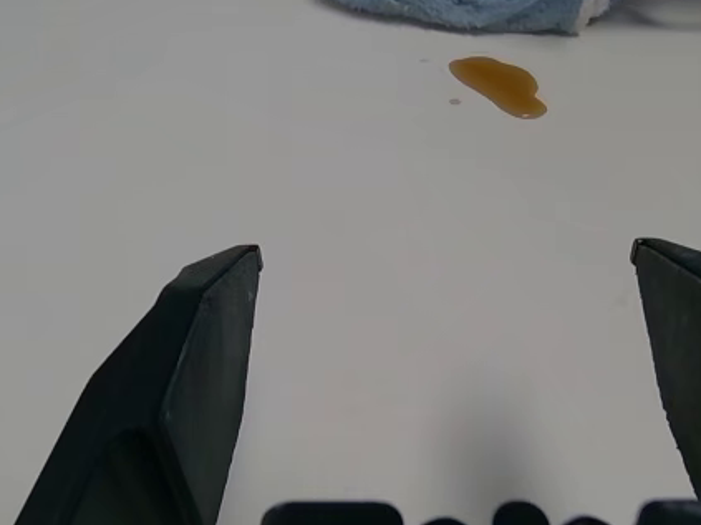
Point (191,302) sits ten centimetres from the camera.
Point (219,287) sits ten centimetres from the camera.
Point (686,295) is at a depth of ten centimetres.
